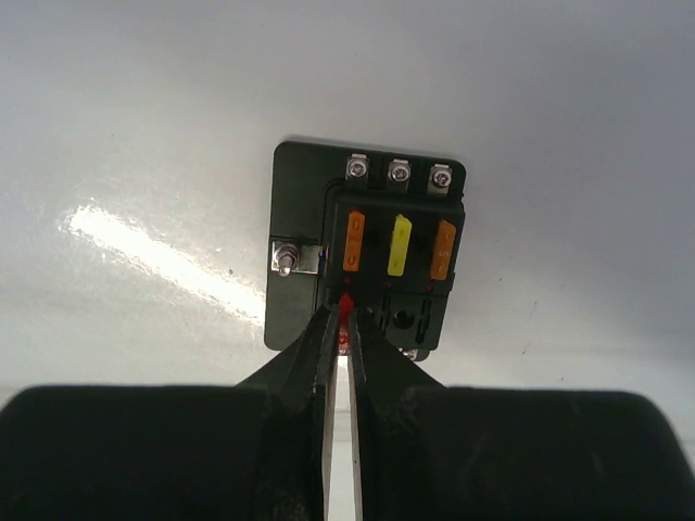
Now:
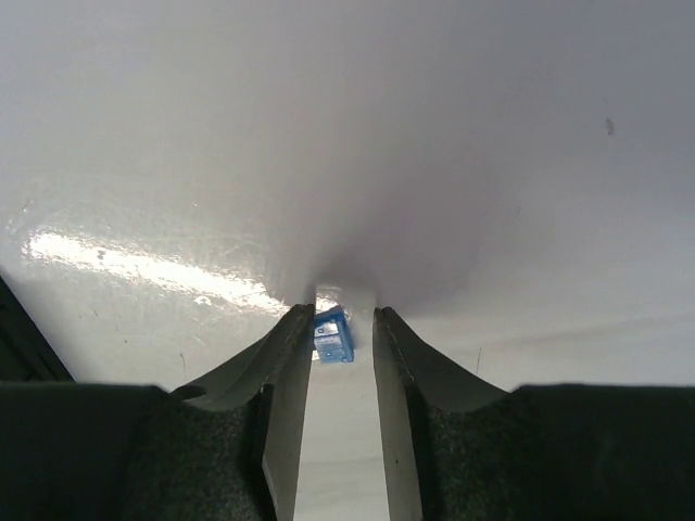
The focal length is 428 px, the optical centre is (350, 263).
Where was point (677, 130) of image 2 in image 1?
out of view
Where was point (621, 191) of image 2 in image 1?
out of view
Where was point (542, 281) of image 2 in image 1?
out of view
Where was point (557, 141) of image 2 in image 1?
out of view
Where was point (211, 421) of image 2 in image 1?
on the gripper
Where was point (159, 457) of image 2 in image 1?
on the gripper
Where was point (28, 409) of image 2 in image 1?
on the gripper
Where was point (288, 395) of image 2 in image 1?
on the gripper
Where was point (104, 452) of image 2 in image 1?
on the gripper
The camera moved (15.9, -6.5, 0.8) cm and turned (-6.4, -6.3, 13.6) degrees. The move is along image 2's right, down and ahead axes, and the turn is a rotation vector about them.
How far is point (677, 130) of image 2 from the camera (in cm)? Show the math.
In image 1: out of view, so can't triangulate
Estimated depth ~ 12.3 cm
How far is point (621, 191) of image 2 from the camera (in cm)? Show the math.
In image 1: out of view, so can't triangulate
Estimated depth ~ 13.1 cm
